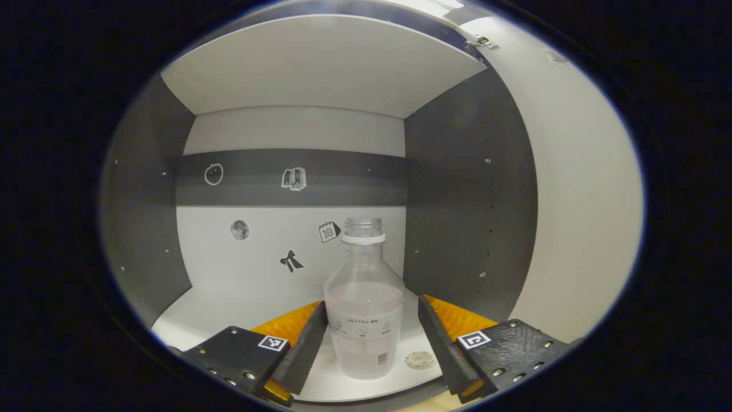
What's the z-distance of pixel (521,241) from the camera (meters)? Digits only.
0.145
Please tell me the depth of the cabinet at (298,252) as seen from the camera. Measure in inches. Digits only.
12.8
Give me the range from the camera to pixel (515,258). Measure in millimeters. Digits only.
150
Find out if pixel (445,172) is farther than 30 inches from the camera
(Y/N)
N.
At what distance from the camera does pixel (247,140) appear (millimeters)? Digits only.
278
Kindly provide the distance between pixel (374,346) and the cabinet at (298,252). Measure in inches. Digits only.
10.5
